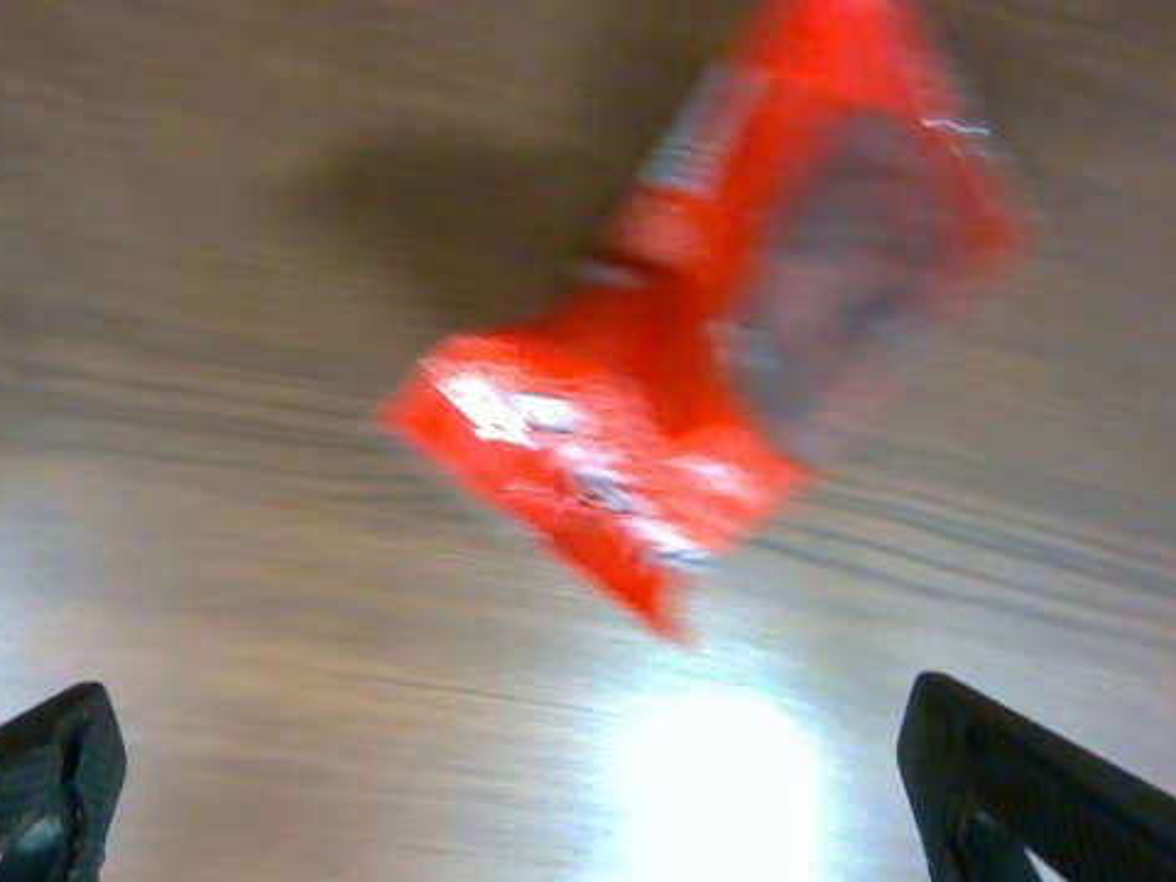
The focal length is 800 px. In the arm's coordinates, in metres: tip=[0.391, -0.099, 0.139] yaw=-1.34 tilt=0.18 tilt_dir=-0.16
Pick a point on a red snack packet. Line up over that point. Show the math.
Red snack packet: pixel (638, 415)
Spot straight below the gripper: (484, 461)
Gap right in the image ≈ 0.035 m
Gap up in the image ≈ 0.012 m
Image right, in the arm's axes = (cos(yaw), sin(yaw)) = (cos(-1.34), sin(-1.34)) = (0.229, -0.973)
Image up, in the arm's axes = (-sin(yaw), cos(yaw)) = (0.973, 0.229)
Move = gap right × image right + gap up × image up = 0.035 × (0.229, -0.973) + 0.012 × (0.973, 0.229) = (0.020, -0.031) m
Target = tip + move = (0.391, -0.099) + (0.020, -0.031) = (0.411, -0.130) m
Distance to move = √(0.020² + (-0.031)²) = 0.037 m
Lined up before the move (within 0.02 m)? 0.037 ≥ 0.02, so no
